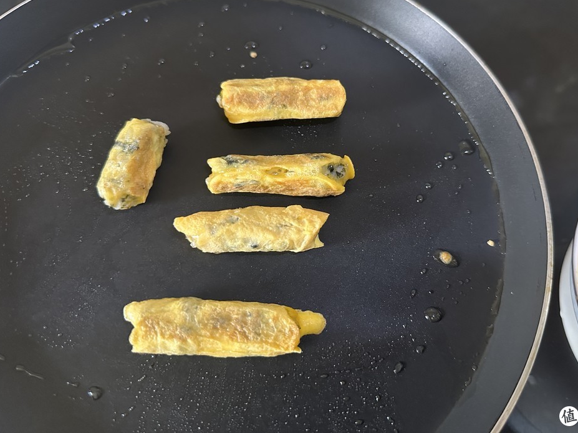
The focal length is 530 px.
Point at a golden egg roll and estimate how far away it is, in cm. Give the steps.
Position in the image: (218, 327)
Edge pixels: (125, 319), (323, 327)
Apparent size = √((323 − 125)² + (327 − 319)²) = 198 px
True size ≈ 10.3 cm
Depth = focal length × true size ÷ apparent size = 530 × 10.3 ÷ 198 = 27.6 cm
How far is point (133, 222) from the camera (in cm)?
30.6
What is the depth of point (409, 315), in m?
0.295
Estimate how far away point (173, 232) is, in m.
0.307
